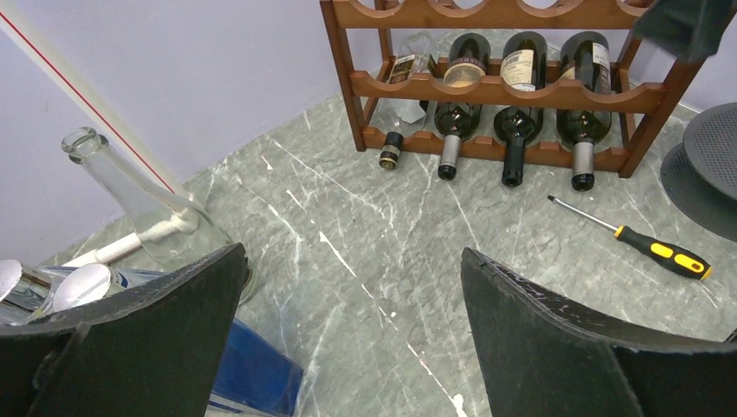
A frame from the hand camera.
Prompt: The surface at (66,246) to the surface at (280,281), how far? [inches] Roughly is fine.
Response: 17

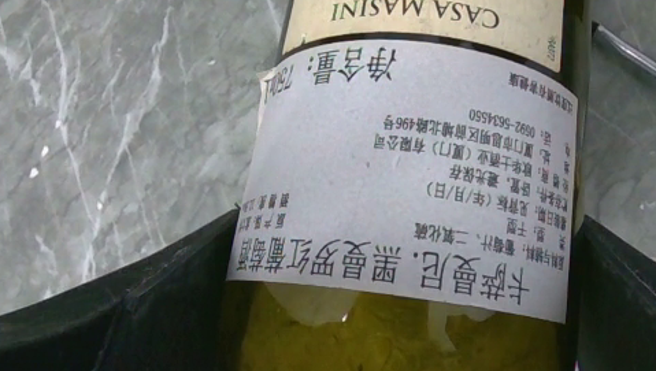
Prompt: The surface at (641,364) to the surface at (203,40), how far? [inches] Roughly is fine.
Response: 9

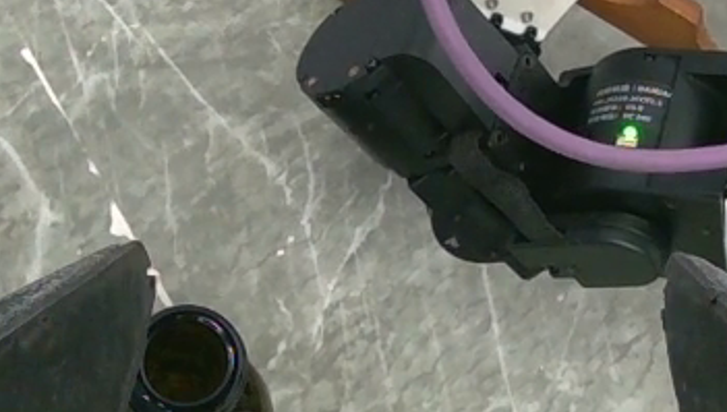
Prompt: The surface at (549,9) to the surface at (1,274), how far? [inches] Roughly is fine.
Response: 13

